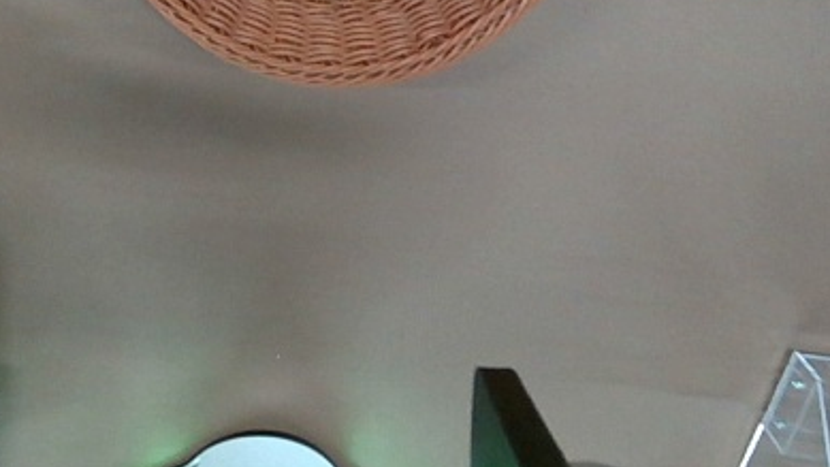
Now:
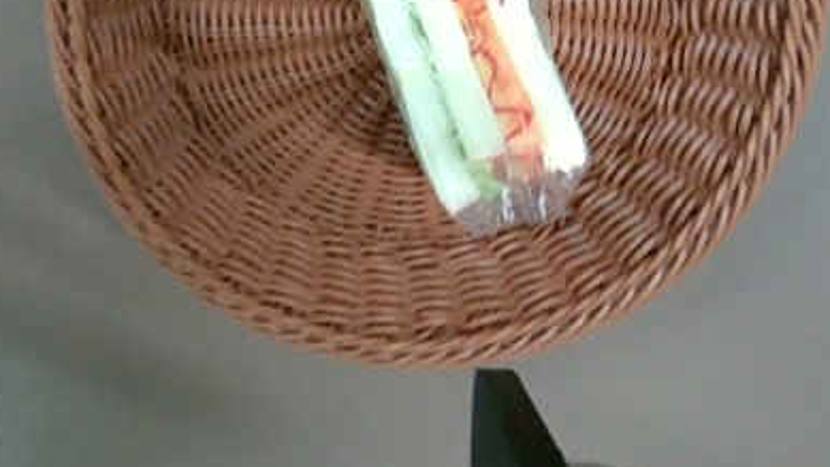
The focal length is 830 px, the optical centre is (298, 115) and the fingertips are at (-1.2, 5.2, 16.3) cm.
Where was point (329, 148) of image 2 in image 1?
out of view
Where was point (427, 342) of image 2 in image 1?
[429, 50]
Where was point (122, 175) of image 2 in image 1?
[186, 10]
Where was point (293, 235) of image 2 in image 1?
[317, 17]
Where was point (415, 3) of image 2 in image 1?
out of view
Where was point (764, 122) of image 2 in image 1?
out of view
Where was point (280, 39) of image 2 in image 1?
out of view
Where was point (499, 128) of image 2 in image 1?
out of view
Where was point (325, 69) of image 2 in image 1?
out of view
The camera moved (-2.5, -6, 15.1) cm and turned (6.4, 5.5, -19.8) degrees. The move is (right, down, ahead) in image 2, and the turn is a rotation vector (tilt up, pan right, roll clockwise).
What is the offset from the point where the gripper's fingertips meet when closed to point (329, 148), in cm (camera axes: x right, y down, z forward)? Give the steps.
Match in image 1: out of view, so can't triangulate
Depth ≈ 37.0 cm
Right of the camera = (x − centre x) × depth ÷ focal length = (329 − 298) × 37.0 ÷ 830 = 1.4 cm
Down from the camera = (y − centre y) × depth ÷ focal length = (148 − 115) × 37.0 ÷ 830 = 1.5 cm
Offset = (right, down, depth) − fingertips = (1.4, 1.5, 37.0) − (-1.2, 5.2, 16.3) = (2.6, -3.7, 20.7) cm
Would the fingertips close on that exact spot? no
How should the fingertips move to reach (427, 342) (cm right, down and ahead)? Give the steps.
Match in image 1: (429, 50)
Lens distortion: small
Without the rotation = (429, 50) rotated by (-6.4, -5.5, 19.8) degrees = (348, 175)
Disparity in y = 175 − 342 = -167 px
Pixels from centre = 175 − 115 = 60 px
Depth = (focal length × move down − pixels from centre × move ahead) ÷ disparity = (830 × (-6) − 60 × 15.1) ÷ (-167) = (-4980 − 906) ÷ (-167) = -5886 ÷ (-167) = 35.2 cm
Right of the camera = (x − centre x) × depth ÷ focal length = (427 − 298) × 35.2 ÷ 830 = 5.5 cm
Down from the camera = (y − centre y) × depth ÷ focal length = (342 − 115) × 35.2 ÷ 830 = 9.6 cm
Offset = (right, down, depth) − fingertips = (5.5, 9.6, 35.2) − (-1.2, 5.2, 16.3) = (6.7, 4.4, 18.9) cm
Would the fingertips close on that exact spot? no
